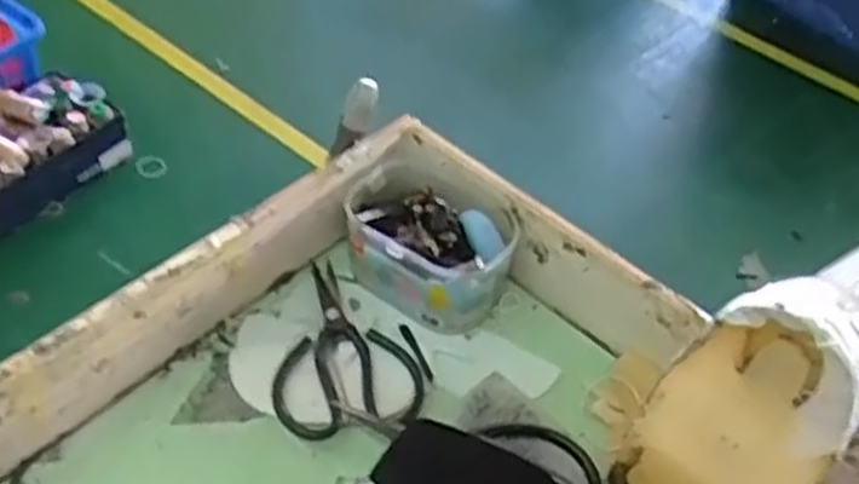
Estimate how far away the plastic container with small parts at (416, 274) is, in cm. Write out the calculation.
Edge pixels: (349, 237), (520, 237)
True size ≈ 13.7 cm
Size in pixels = 520 - 349 = 171 px
Focal length ≈ 910 px
Distance from the camera = focal length × true size / size in pixels = 910 × 13.7 / 171 = 72.9 cm
